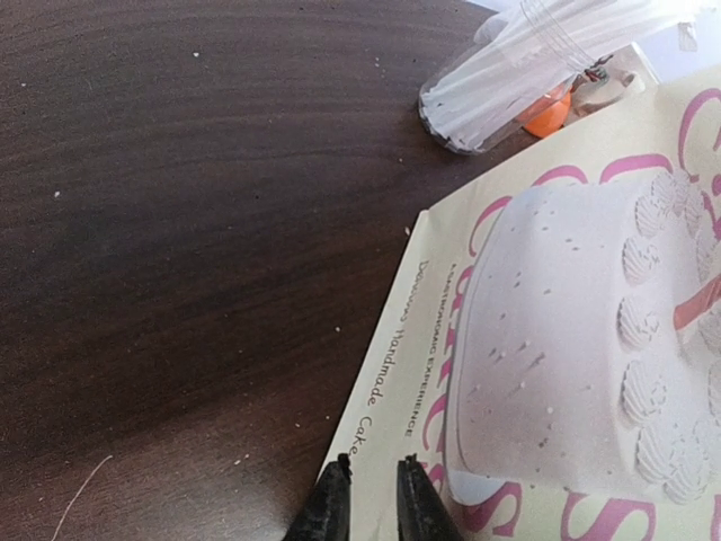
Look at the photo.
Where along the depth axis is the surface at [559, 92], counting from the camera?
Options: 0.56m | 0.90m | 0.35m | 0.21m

0.21m

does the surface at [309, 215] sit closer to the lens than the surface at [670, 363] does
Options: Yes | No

No

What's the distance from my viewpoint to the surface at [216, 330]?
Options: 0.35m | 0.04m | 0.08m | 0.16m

0.16m

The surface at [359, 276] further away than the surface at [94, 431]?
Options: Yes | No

Yes

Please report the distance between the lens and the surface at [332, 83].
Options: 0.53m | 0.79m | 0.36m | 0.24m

0.24m

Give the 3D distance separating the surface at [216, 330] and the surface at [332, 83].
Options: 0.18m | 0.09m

0.18m

